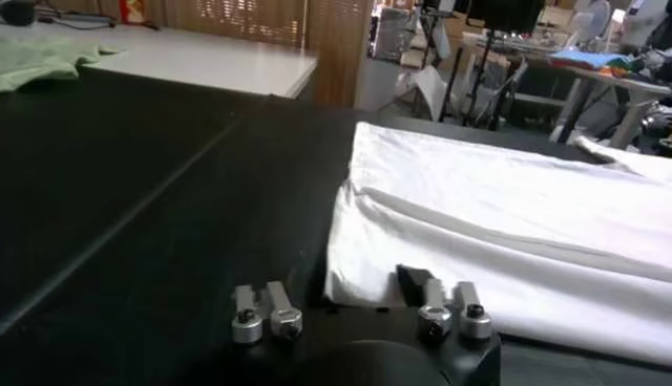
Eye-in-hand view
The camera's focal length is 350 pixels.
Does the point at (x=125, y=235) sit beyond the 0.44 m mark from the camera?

No.

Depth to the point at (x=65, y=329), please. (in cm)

18.4

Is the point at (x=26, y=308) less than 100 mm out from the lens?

No.

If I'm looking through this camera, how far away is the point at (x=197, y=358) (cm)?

18.0

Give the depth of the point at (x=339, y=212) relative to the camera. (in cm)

29.3

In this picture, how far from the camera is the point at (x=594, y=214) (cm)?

35.4

